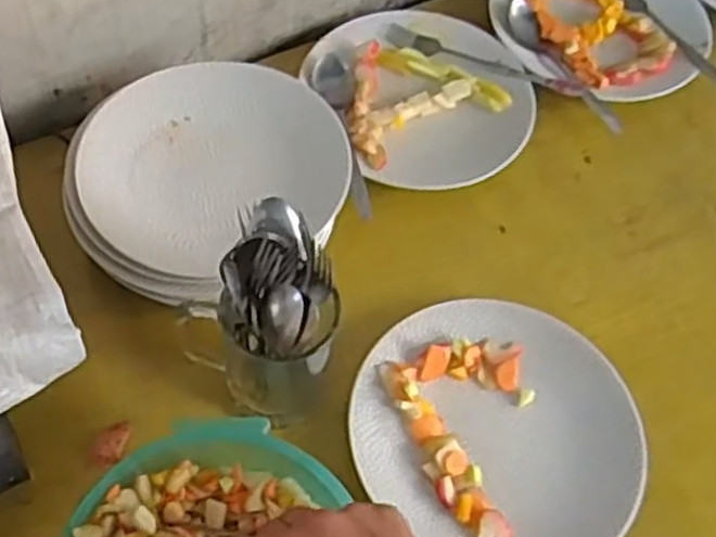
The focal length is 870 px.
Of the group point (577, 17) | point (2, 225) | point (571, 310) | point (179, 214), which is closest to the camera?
point (2, 225)

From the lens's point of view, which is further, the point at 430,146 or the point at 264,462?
the point at 430,146

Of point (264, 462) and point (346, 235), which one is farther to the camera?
point (346, 235)

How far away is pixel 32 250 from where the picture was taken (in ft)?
1.81

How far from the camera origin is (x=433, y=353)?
636 millimetres

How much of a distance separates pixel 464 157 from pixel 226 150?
0.689ft

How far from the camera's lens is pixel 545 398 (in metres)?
0.65

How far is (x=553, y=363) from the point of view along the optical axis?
0.65 meters

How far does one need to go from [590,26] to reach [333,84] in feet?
0.86

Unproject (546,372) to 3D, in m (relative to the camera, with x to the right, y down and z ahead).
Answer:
(0.136, 0.076, 0.651)

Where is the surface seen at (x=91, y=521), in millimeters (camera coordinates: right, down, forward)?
(-162, 154, 512)

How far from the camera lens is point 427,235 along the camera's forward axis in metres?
0.72

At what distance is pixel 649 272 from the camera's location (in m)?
0.72

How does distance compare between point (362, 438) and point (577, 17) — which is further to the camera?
point (577, 17)

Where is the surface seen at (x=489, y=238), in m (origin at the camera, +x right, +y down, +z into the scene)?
(0.107, -0.025, 0.732)

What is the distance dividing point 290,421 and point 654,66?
479mm

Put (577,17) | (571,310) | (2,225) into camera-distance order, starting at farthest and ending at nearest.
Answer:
(577,17)
(571,310)
(2,225)

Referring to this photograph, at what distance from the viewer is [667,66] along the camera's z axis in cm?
82.7

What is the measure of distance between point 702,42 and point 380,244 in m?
0.40

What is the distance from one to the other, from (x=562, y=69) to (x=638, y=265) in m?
0.20

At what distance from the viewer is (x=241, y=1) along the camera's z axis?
74.3 centimetres

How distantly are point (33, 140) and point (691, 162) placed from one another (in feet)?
1.91

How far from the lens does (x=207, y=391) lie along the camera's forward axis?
62.8cm
